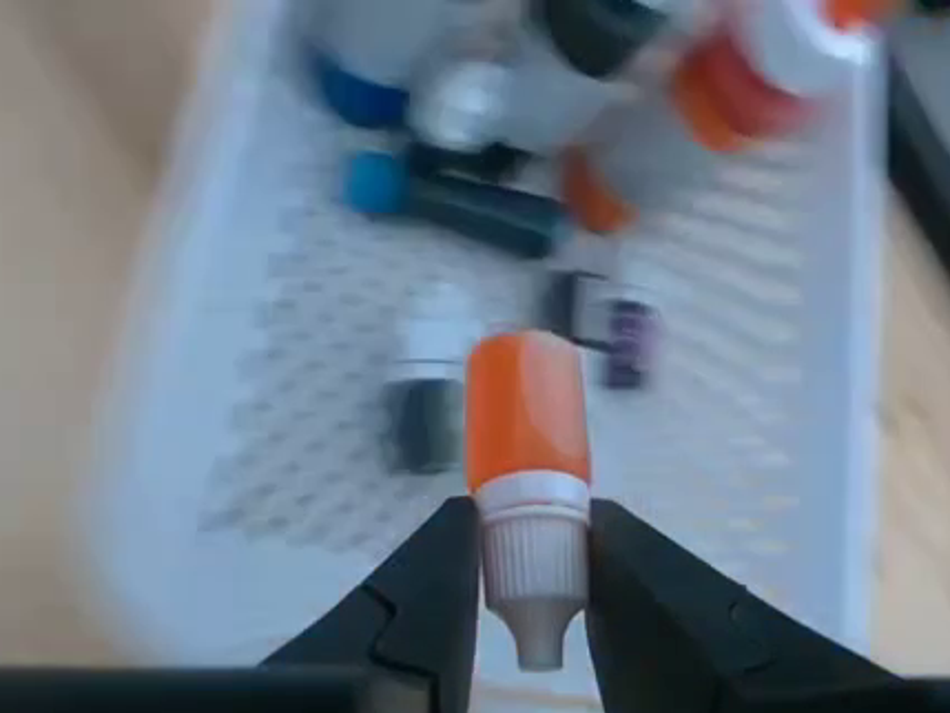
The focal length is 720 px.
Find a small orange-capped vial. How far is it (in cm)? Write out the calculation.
Pixel: (528, 428)
Opposite edges: (475, 500), (587, 500)
Size in the image = 587 − 475 = 112 px
Physical size ≈ 1.6 cm
Depth = focal length × physical size ÷ size in the image = 720 × 1.6 ÷ 112 = 10.3 cm
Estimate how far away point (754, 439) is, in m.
0.188
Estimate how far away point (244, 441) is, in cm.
19.2
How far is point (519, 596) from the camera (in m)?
0.092
